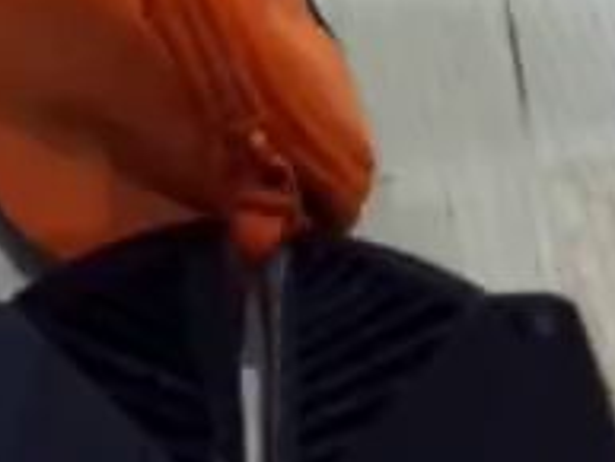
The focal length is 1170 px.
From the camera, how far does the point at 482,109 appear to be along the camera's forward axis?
278mm

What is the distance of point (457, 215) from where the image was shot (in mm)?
269

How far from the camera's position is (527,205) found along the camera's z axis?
273 millimetres

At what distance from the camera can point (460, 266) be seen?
266mm
